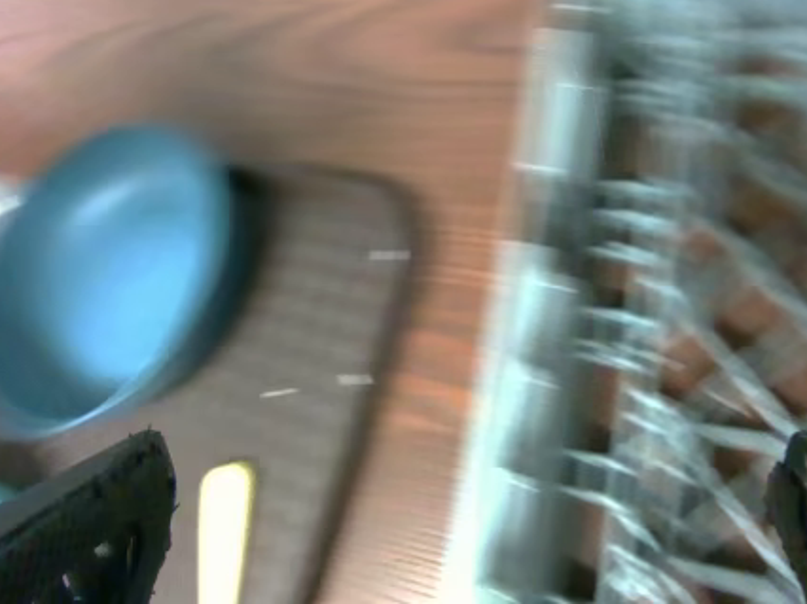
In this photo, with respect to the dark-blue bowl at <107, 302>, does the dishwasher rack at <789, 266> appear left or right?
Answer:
Right
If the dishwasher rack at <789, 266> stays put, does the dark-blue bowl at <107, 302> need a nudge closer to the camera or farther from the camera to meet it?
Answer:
Closer
